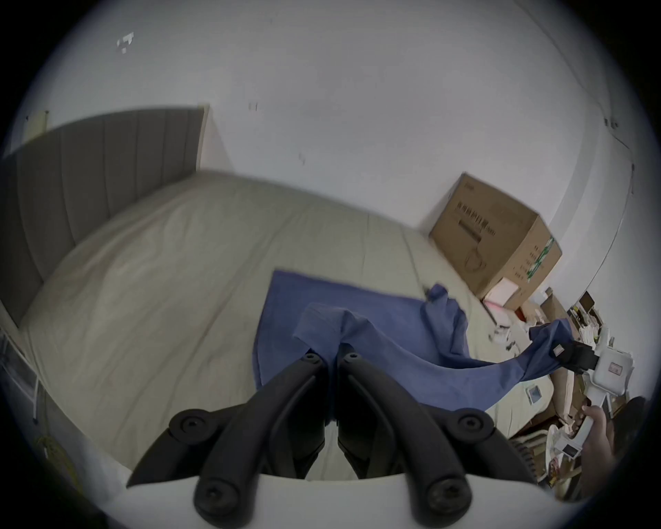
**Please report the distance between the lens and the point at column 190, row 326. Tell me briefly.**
The z-distance from the camera to the point at column 190, row 326 is 259 millimeters.

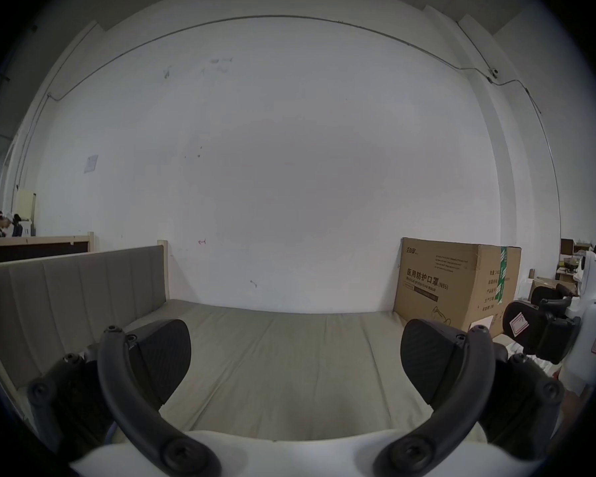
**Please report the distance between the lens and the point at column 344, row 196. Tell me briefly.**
The z-distance from the camera to the point at column 344, row 196 is 1092 millimeters.

